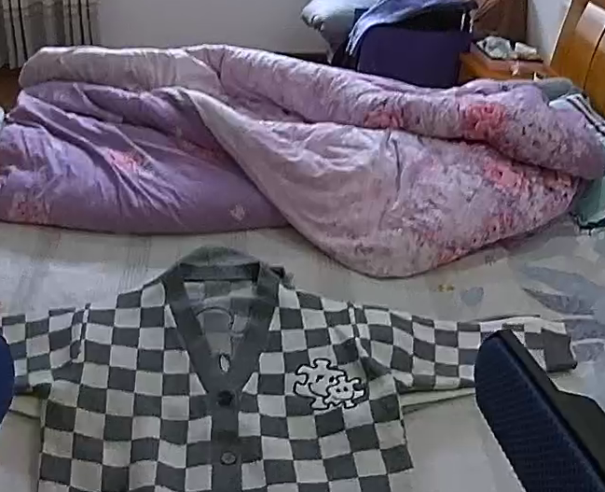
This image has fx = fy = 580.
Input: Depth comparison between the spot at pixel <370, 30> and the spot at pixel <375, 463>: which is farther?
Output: the spot at pixel <370, 30>
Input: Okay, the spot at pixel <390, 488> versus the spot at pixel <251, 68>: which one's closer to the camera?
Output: the spot at pixel <390, 488>
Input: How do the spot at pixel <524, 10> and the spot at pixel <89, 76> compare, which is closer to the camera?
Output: the spot at pixel <89, 76>
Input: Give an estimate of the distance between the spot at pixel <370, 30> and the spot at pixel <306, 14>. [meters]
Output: ~0.53 metres
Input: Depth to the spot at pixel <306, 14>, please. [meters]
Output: ~2.76 metres
